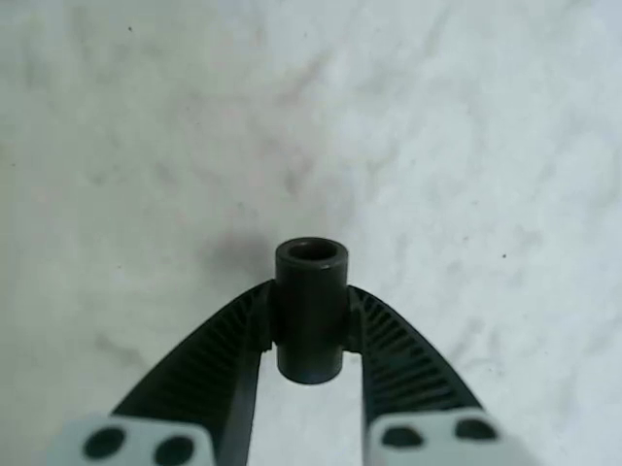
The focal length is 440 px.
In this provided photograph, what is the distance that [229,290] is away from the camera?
0.142 m

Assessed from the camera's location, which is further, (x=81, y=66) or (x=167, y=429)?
(x=81, y=66)

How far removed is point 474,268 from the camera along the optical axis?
0.149 metres

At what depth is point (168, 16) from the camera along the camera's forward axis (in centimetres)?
13.1

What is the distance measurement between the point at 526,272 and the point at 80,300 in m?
0.146

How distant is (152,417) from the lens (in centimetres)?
7.8

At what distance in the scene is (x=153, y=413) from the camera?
80mm

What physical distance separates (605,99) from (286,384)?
145 mm

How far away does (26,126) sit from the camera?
13.0 centimetres

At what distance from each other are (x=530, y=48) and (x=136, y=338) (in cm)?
15.8

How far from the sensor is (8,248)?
13.3 centimetres

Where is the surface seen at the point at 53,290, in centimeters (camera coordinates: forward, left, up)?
(13.6, 8.3, -1.8)

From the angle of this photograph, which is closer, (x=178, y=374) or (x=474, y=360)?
(x=178, y=374)

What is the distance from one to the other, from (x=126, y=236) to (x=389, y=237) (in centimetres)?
8.3

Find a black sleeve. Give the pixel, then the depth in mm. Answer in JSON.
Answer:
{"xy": [312, 325], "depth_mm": 117}

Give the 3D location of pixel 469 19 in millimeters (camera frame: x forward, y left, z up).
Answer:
(140, -47, 68)

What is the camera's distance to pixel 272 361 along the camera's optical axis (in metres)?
0.148
